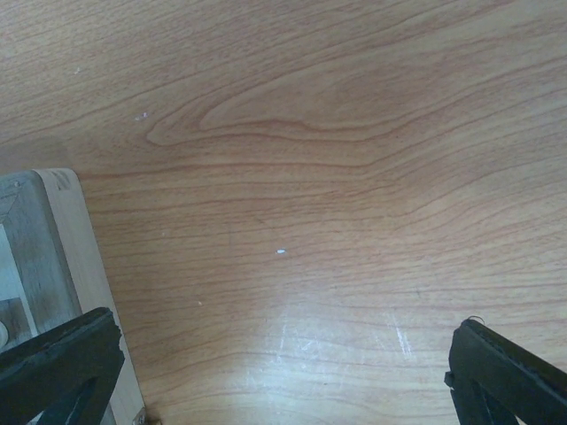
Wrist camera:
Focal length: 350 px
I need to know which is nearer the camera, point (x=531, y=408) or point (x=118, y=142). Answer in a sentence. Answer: It's point (x=531, y=408).
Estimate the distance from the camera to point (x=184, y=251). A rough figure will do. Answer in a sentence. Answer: That's 7 inches.
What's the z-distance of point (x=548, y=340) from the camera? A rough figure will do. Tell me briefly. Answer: 6 inches or so.
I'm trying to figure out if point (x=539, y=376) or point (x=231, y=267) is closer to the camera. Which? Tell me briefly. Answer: Point (x=539, y=376), I think.
